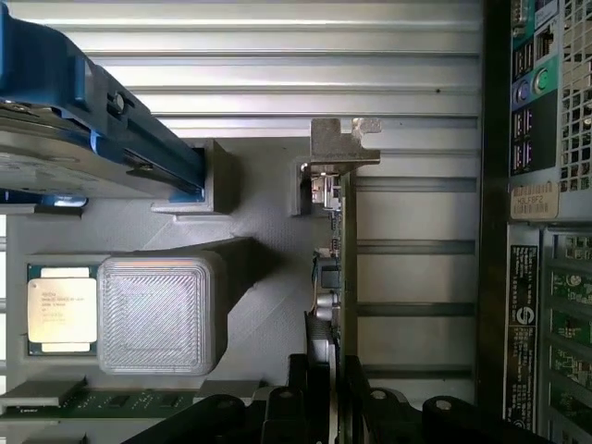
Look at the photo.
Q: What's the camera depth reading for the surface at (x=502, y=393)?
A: Approximately 204 millimeters.
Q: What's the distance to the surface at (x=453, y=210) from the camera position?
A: Approximately 219 millimeters.
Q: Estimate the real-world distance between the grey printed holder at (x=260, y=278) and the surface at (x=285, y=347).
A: Approximately 43 millimeters.
